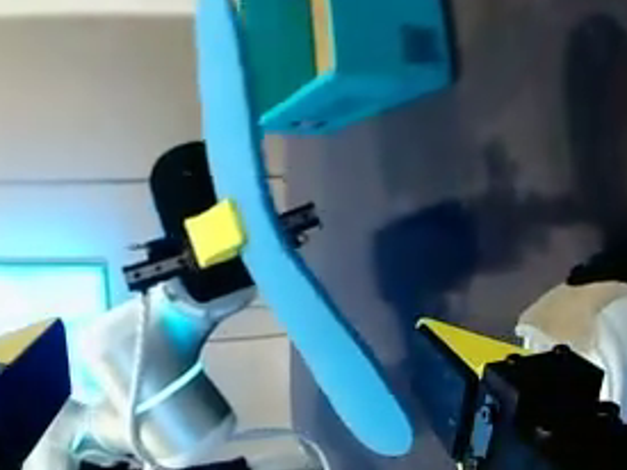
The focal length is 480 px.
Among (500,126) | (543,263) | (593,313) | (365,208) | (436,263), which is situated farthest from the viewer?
(365,208)

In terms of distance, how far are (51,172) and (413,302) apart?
1669 millimetres

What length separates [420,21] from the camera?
1.494 feet

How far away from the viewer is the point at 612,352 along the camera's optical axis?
0.772 feet

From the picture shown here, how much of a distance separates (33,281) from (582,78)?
1.719 m

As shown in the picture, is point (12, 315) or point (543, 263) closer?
point (543, 263)

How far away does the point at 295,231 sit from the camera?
0.333 metres

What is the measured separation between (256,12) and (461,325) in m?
0.596

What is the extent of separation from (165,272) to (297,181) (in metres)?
0.660

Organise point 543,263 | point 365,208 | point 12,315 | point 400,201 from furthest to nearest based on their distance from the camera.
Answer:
point 12,315 → point 365,208 → point 400,201 → point 543,263

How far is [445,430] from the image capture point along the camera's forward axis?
4.10 inches

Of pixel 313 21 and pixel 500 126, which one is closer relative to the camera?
pixel 500 126

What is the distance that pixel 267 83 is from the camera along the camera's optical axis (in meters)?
0.766

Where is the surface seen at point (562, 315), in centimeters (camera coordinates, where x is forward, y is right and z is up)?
(24.9, 14.3, -5.1)

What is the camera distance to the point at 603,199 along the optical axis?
0.320m

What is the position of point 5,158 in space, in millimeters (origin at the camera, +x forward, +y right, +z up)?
(1615, -1221, 269)

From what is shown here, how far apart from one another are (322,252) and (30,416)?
767 millimetres

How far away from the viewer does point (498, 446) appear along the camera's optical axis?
0.083 metres

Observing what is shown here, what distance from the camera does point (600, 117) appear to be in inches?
12.30

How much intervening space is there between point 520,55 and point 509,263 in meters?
0.187

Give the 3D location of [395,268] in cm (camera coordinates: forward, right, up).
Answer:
(62.4, 10.8, -4.5)

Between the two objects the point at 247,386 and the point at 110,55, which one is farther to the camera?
the point at 247,386

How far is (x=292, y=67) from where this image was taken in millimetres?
782
